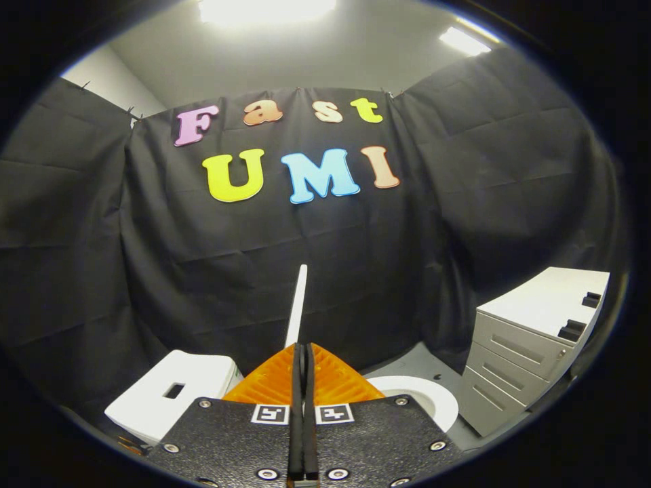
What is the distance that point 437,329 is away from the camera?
3.961ft

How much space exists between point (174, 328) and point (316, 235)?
875 mm

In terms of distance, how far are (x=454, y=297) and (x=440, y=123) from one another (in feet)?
3.956

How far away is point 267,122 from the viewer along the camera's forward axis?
106.7cm

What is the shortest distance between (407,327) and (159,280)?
1.386 meters

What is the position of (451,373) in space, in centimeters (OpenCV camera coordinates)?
(71.8, 79.8, 86.8)

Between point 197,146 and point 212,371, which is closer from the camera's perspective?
point 212,371

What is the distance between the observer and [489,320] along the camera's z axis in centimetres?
44.9

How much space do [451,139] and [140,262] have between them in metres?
1.797

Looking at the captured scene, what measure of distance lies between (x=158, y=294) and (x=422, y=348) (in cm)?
158.3

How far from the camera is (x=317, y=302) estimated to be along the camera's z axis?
102.8cm

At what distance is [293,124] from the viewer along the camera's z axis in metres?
1.100

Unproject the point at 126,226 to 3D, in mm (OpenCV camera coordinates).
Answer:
(-962, -113, 757)

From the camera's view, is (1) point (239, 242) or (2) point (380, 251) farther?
(2) point (380, 251)

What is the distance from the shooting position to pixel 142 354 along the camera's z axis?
61.2 cm

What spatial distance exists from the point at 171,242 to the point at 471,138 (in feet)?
5.443

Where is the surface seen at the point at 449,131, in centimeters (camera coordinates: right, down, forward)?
(74.1, -76.1, 99.0)

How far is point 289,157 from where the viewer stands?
1058mm

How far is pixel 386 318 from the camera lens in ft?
3.763

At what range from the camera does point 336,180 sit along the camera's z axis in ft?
3.627
